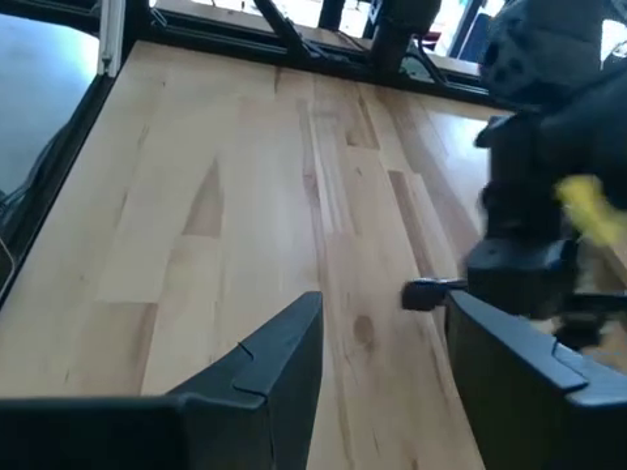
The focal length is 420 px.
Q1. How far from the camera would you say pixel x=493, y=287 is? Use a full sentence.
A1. In this image, the depth of pixel x=493, y=287 is roughly 235 millimeters.

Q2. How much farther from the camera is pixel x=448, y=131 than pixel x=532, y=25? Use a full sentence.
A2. Behind pixel x=532, y=25, at a greater camera distance, sits pixel x=448, y=131, by 345 millimeters.

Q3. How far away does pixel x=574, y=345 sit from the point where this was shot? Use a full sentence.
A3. The distance between the camera and pixel x=574, y=345 comes out to 249 millimeters.

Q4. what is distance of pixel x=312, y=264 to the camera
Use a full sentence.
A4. Judging by eye, pixel x=312, y=264 is 375 millimeters from the camera.

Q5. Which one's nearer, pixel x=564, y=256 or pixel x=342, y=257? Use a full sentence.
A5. Comparing pixel x=564, y=256 with pixel x=342, y=257, the nearer to the camera is pixel x=564, y=256.

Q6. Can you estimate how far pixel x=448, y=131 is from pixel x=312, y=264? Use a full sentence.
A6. The distance of pixel x=312, y=264 from pixel x=448, y=131 is about 353 millimeters.

